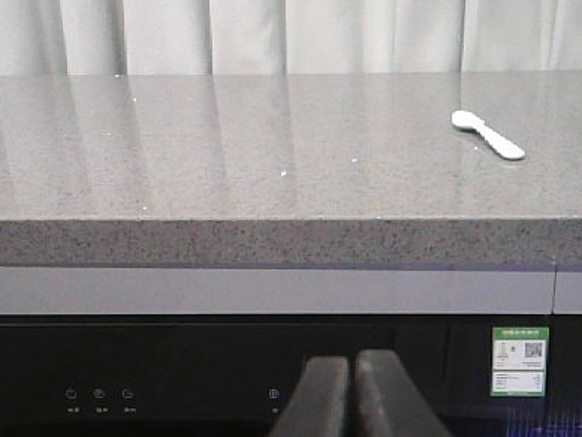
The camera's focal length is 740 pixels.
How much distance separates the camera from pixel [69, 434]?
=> 26.5 in
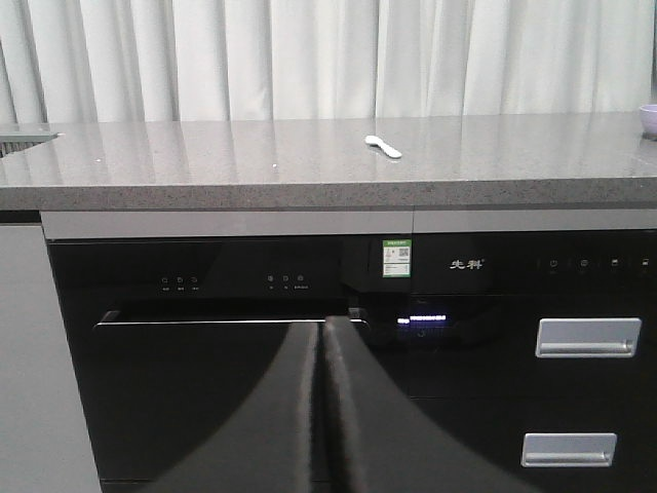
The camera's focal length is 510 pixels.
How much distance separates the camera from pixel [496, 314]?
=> 33.3 in
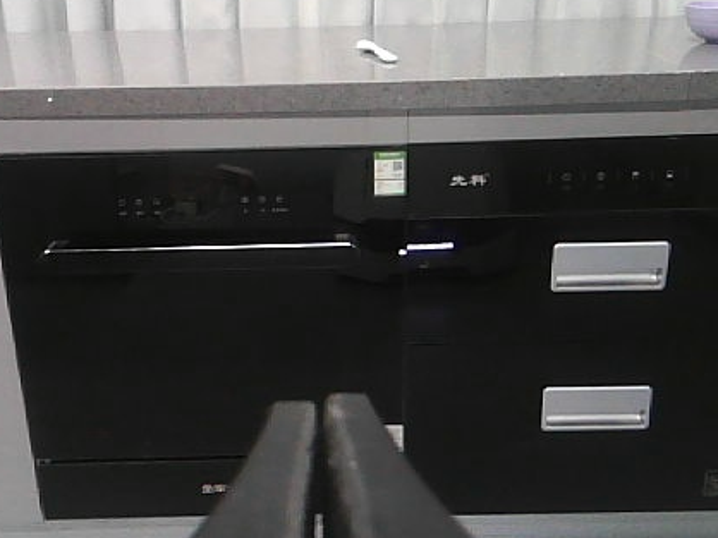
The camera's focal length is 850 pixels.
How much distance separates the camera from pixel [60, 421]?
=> 51.3 in
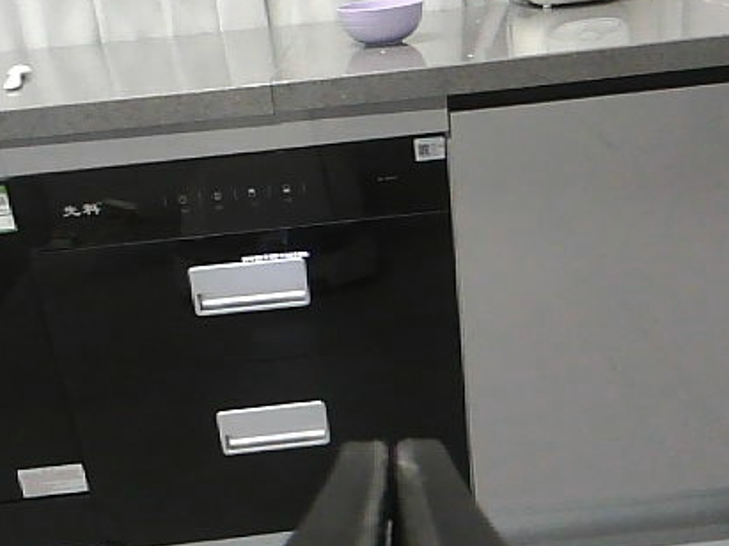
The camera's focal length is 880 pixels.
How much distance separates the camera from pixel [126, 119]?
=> 45.1 in
